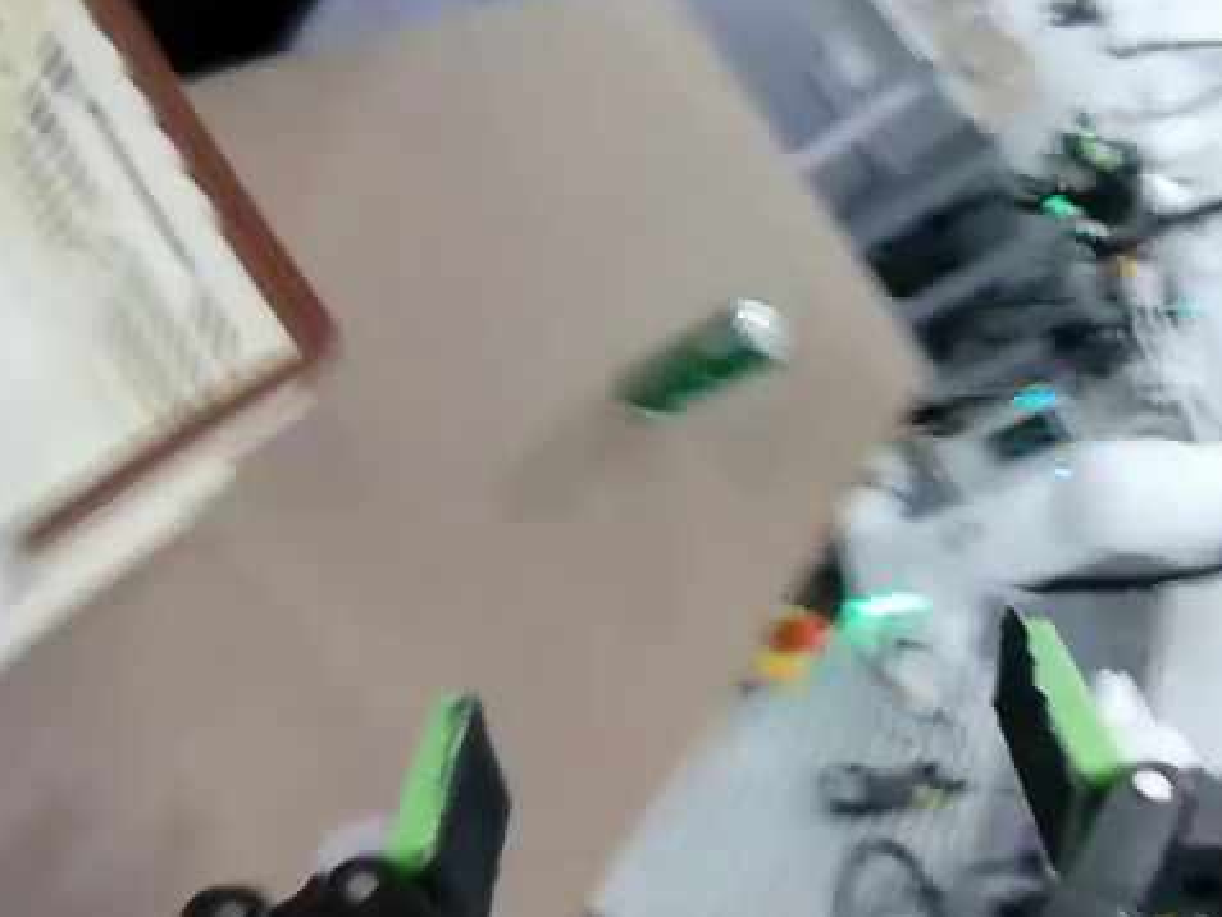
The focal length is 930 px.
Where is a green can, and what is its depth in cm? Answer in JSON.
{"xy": [705, 357], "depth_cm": 67.3}
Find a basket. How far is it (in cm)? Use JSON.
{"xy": [172, 198], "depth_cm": 32.4}
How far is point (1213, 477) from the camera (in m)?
0.763
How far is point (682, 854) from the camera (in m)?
0.765
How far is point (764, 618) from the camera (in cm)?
75.0
